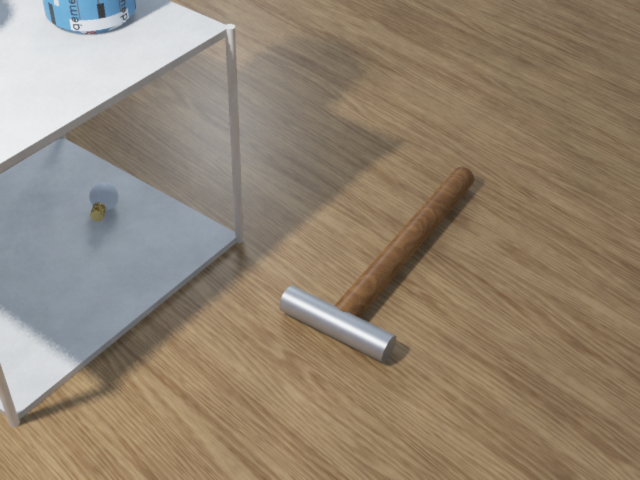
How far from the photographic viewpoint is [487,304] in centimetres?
87.5

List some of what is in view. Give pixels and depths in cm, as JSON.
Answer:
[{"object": "bulb", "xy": [102, 199], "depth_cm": 92.7}]

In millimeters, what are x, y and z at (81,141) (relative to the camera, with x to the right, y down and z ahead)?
(-273, -113, 1047)

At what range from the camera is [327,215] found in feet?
3.163

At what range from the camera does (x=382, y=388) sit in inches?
31.41

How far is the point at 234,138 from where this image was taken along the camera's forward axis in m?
0.841

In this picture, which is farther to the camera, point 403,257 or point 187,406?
point 403,257

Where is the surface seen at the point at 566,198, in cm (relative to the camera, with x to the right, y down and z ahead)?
(26.8, -4.5, 99.5)

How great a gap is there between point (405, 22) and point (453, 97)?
0.188 meters

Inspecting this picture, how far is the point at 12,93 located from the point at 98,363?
0.834 feet

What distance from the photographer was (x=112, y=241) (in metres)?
0.915

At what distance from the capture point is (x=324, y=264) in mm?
910

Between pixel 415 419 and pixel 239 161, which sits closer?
pixel 415 419

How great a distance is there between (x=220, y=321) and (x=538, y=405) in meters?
0.296

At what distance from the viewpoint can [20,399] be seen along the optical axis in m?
0.770

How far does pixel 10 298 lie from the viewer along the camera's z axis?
33.65 inches

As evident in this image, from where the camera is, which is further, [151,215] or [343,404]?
[151,215]

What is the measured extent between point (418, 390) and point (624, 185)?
15.12 inches
